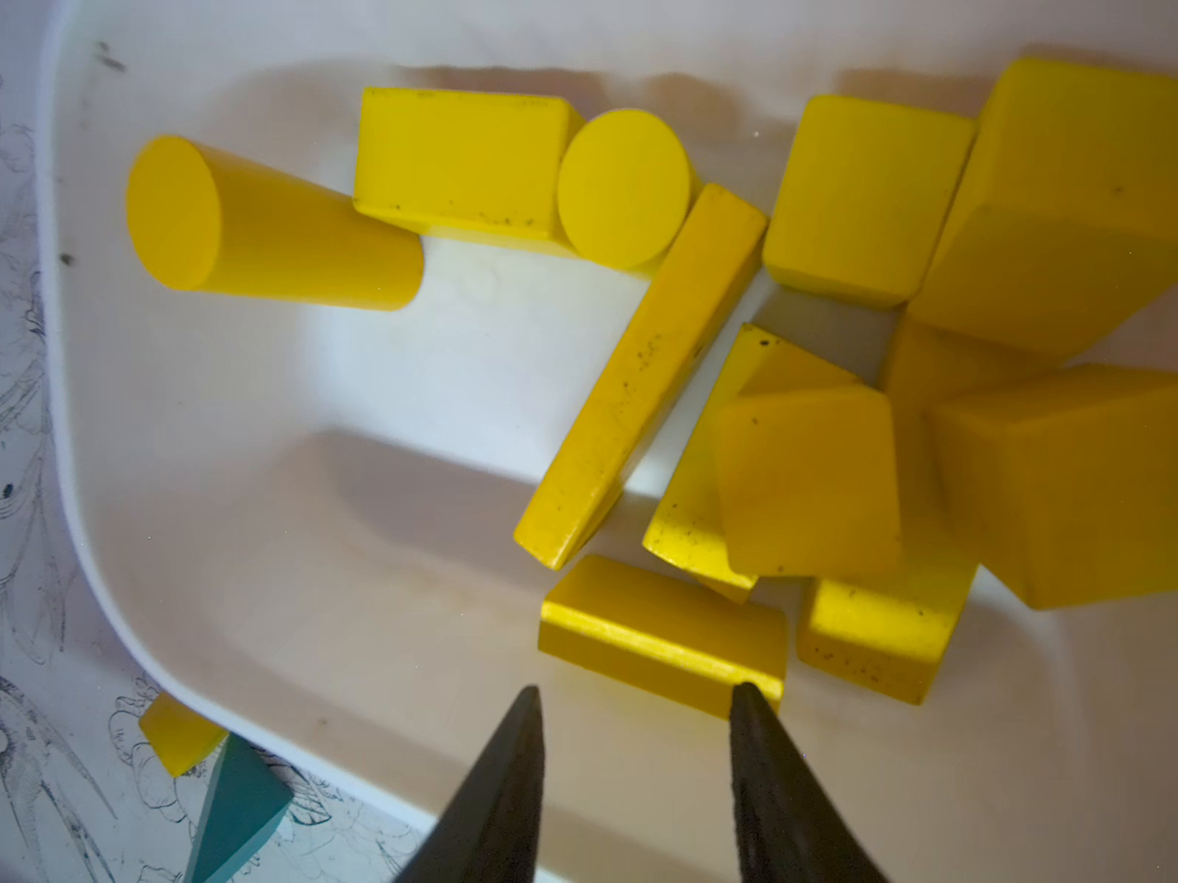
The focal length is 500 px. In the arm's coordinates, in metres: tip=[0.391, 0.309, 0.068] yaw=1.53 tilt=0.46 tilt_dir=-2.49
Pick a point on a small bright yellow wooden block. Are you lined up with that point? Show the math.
Small bright yellow wooden block: at (631, 623)
Going straight down, the gripper lands at: (668, 653)
Offset right in the image: about -0.009 m
Offset up in the image: about 0.005 m
Image right, in the arm's axes = (cos(yaw), sin(yaw)) = (cos(1.53), sin(1.53)) = (0.041, 0.999)
Image up, in the arm's axes = (-sin(yaw), cos(yaw)) = (-0.999, 0.041)
Move = offset right * image right + offset up * image up = -0.009 * (0.041, 0.999) + 0.005 * (-0.999, 0.041) = (-0.005, -0.009) m
Target = tip + move = (0.391, 0.309) + (-0.005, -0.009) = (0.386, 0.300) m
Length of the move = sqrt((-0.005)^2 + (-0.009)^2) = 0.010 m
Lined up (within 0.02 m)? 0.010 < 0.02, so yes
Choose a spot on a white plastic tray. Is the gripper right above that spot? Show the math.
White plastic tray: at (302, 458)
Going straight down, the gripper lands at: (668, 653)
Offset right in the image: about -0.136 m
Offset up in the image: about 0.032 m
Image right, in the arm's axes = (cos(yaw), sin(yaw)) = (cos(1.53), sin(1.53)) = (0.041, 0.999)
Image up, in the arm's axes = (-sin(yaw), cos(yaw)) = (-0.999, 0.041)
Move = offset right * image right + offset up * image up = -0.136 * (0.041, 0.999) + 0.032 * (-0.999, 0.041) = (-0.038, -0.135) m
Target = tip + move = (0.391, 0.309) + (-0.038, -0.135) = (0.353, 0.174) m
Length of the move = sqrt((-0.038)^2 + (-0.135)^2) = 0.140 m
Lined up (within 0.02 m)? 0.140 >= 0.02, so no
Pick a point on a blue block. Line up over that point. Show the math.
Blue block: at (248, 798)
Going straight down, the gripper lands at: (668, 653)
Offset right in the image: about -0.185 m
Offset up in the image: about -0.106 m
Image right, in the arm's axes = (cos(yaw), sin(yaw)) = (cos(1.53), sin(1.53)) = (0.041, 0.999)
Image up, in the arm's axes = (-sin(yaw), cos(yaw)) = (-0.999, 0.041)
Move = offset right * image right + offset up * image up = -0.185 * (0.041, 0.999) + (-0.106) * (-0.999, 0.041) = (0.098, -0.189) m
Target = tip + move = (0.391, 0.309) + (0.098, -0.189) = (0.489, 0.120) m
Length of the move = sqrt(0.098^2 + (-0.189)^2) = 0.213 m
Lined up before the move (within 0.02 m)? 0.213 >= 0.02, so no
